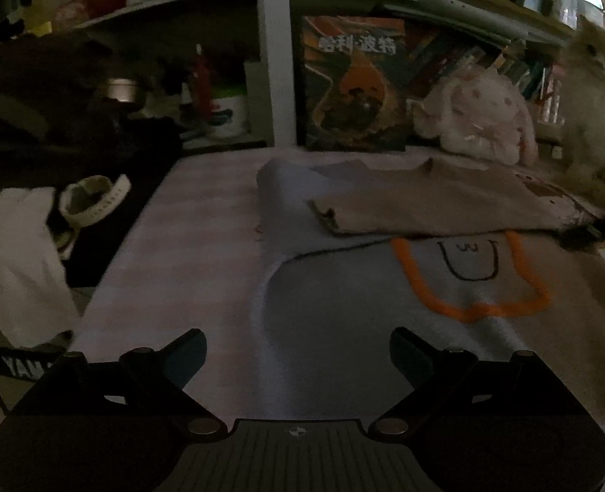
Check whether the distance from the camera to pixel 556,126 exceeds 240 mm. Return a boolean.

true

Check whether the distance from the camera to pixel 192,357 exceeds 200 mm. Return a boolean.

false

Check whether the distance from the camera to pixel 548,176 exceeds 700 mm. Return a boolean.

false

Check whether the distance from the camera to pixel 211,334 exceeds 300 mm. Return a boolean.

false

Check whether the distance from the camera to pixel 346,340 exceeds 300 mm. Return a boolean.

false

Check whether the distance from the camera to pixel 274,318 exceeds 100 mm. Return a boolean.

true

